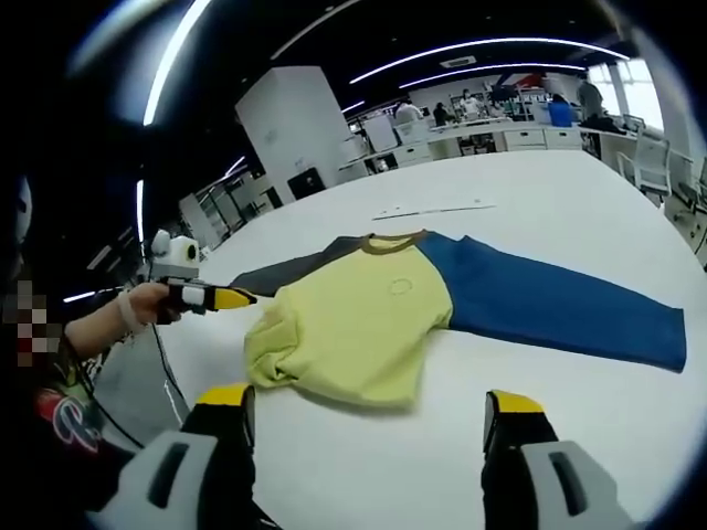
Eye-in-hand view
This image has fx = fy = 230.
Checking: how far is the spot at x=345, y=276 from the spot at x=372, y=351? (Unit: cm)
Close to 19.2cm.

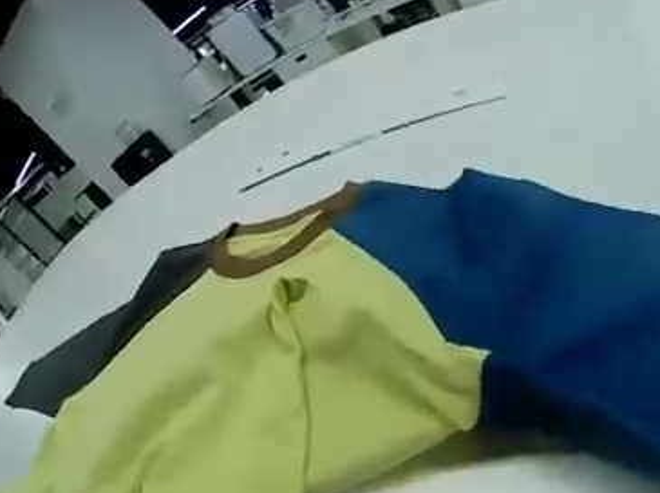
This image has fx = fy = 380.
Checking: how far is the brown collar near x=277, y=239 from the spot at x=174, y=344? (Unit: cm)
Close to 10.3cm.

